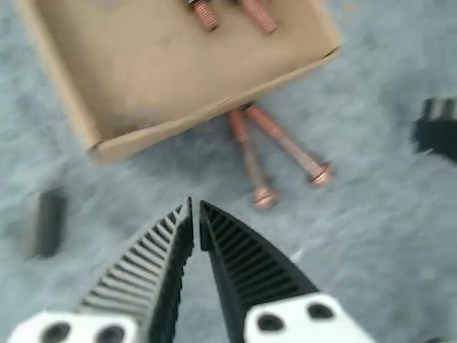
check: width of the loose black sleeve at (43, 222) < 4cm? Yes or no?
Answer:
yes
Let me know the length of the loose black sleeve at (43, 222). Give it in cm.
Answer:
3.5cm
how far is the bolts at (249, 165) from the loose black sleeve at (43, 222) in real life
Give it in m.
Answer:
0.119m
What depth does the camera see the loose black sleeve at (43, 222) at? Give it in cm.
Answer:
16.8cm
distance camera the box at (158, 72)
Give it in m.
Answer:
0.198m
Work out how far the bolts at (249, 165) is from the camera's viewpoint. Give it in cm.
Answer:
20.4cm
